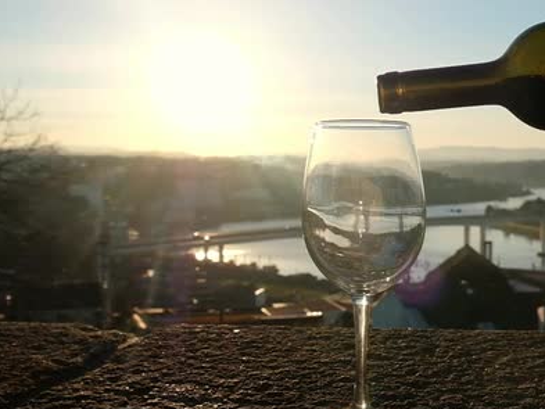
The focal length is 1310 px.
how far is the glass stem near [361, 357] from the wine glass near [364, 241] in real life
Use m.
About 0.075 metres.
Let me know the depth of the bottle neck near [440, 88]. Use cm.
Around 89.1 centimetres.
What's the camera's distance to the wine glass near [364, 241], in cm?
Estimated at 84.8 centimetres.
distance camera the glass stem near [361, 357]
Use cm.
Estimated at 85.0 centimetres.
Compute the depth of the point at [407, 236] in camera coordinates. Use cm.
The depth is 84.8 centimetres.
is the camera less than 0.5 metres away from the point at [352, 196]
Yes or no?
No
